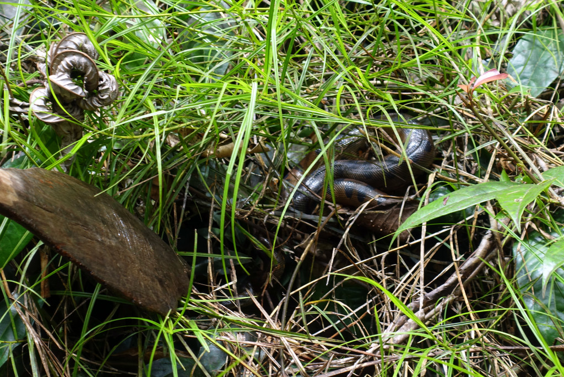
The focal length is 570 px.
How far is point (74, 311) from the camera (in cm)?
89.2
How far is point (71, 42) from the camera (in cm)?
79.7
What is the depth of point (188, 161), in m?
0.918
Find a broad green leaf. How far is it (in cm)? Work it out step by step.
Pixel: (456, 202)
Endpoints: (394, 236), (519, 184)
Size in pixels = √((519 − 394)² + (236 − 184)²) = 135 px
True size ≈ 16.0 cm
Distance = focal length × true size ÷ size in pixels = 570 × 16.0 ÷ 135 = 67.6 cm
